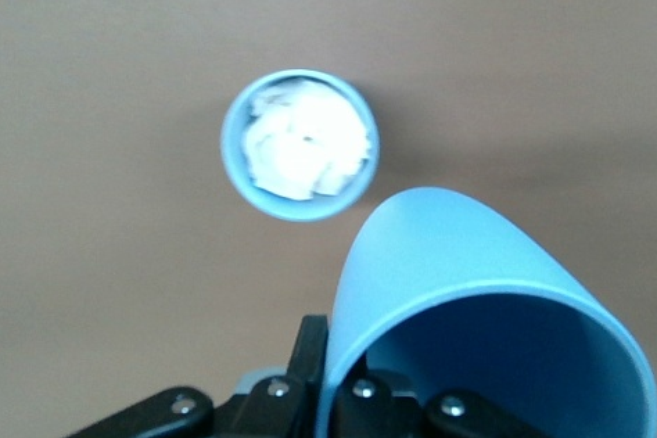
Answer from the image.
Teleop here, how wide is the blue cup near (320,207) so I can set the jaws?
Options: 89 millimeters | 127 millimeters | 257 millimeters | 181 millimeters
89 millimeters
